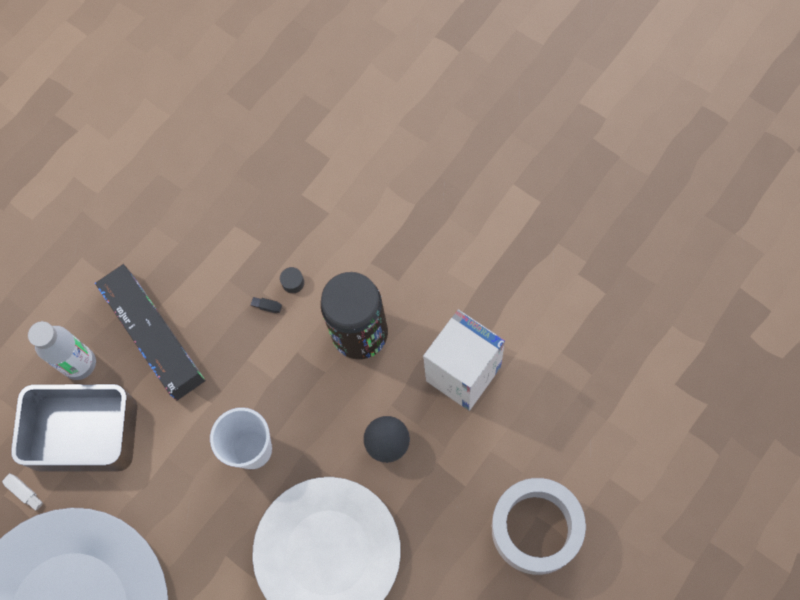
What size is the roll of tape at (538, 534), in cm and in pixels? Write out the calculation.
Real span ≈ 10.9 cm
Edge pixels: (538, 478), (538, 574)
Apparent span = 574 - 478 = 96 px
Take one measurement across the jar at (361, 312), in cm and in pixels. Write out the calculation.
Real span ≈ 6.9 cm
Edge pixels: (327, 326), (382, 304)
Apparent span = sqrt((382 - 327)^2 + (326 - 304)^2) = 59 px
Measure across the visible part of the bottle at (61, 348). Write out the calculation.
Real span ≈ 4.3 cm
Edge pixels: (50, 364), (72, 335)
Apparent span = sqrt((72 - 50)^2 + (364 - 335)^2) = 36 px
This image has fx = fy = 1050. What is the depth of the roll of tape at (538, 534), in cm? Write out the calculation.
Depth = focal length * real span / apparent span = 1050 * 10.9 / 96 = 119.2 cm
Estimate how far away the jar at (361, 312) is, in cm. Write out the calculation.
Depth = focal length * real span / apparent span = 1050 * 6.9 / 59 = 122.8 cm
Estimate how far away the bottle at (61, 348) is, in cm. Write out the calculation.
Depth = focal length * real span / apparent span = 1050 * 4.3 / 36 = 125.4 cm
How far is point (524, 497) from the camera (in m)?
1.25
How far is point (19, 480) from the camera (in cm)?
129.9
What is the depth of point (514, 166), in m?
1.41
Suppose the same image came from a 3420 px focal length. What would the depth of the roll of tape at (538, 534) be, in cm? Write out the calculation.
Depth = focal length * real span / apparent span = 3420 * 10.9 / 96 = 388.3 cm
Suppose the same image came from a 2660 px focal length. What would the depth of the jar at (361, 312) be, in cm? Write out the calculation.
Depth = focal length * real span / apparent span = 2660 * 6.9 / 59 = 311.1 cm
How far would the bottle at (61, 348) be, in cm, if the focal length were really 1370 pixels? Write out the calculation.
Depth = focal length * real span / apparent span = 1370 * 4.3 / 36 = 163.6 cm
